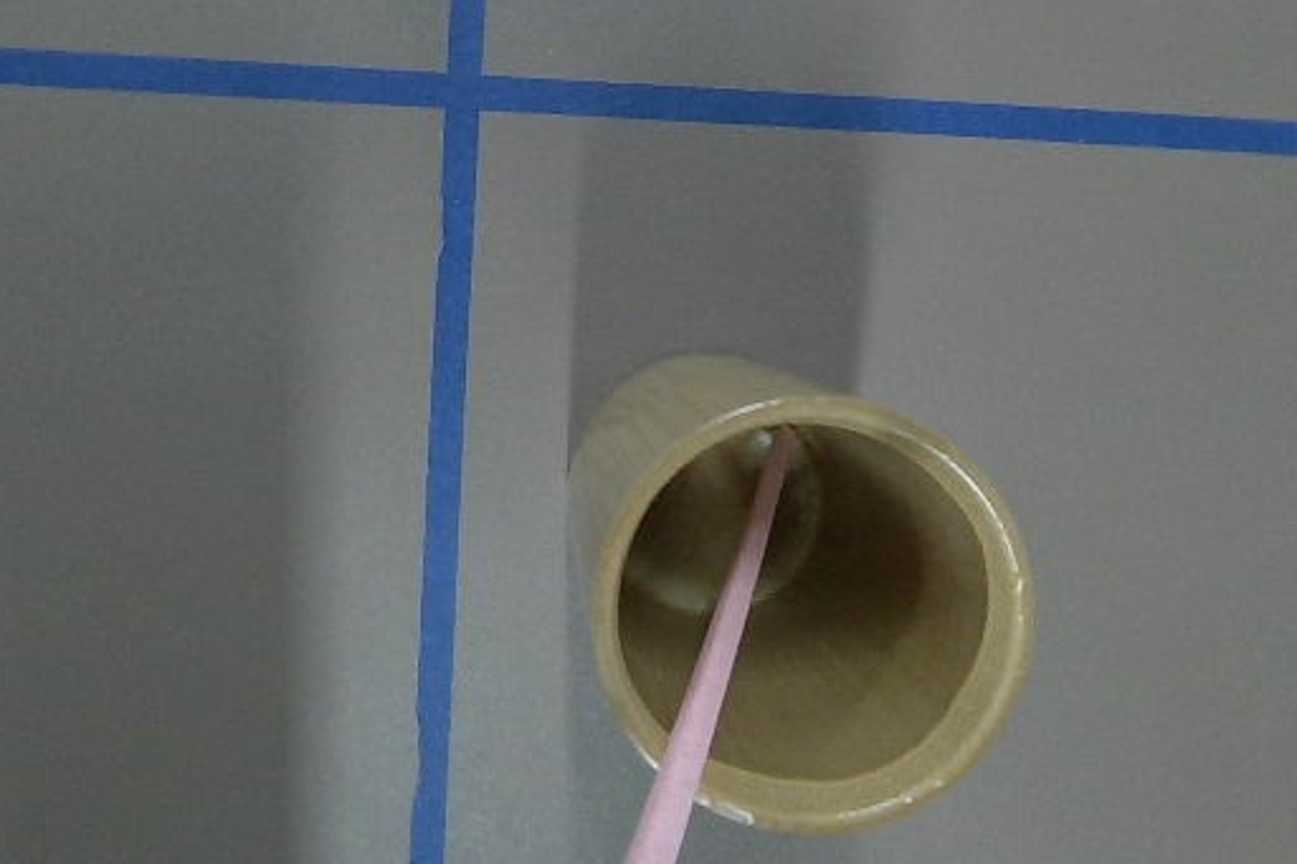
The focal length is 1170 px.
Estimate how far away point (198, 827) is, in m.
0.337
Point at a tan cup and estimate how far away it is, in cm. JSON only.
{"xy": [890, 627], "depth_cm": 26.3}
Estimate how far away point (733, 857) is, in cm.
34.7
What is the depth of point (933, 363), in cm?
34.3
